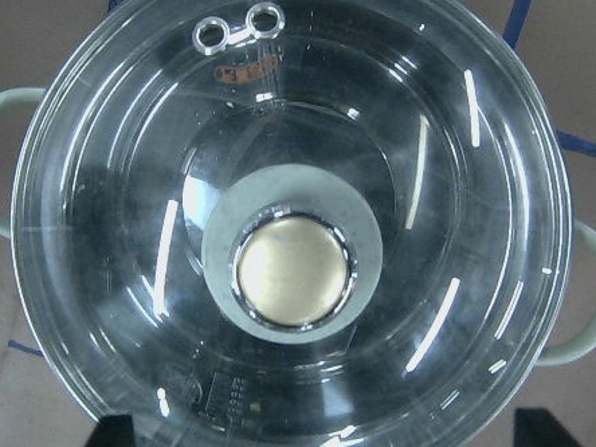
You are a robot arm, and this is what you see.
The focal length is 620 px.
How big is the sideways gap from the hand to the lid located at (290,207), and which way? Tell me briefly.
For the lid located at (290,207): 0.6 centimetres left.

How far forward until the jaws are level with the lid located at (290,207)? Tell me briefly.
Still 5.7 centimetres.

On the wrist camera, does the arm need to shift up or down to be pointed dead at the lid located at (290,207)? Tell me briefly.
Up.

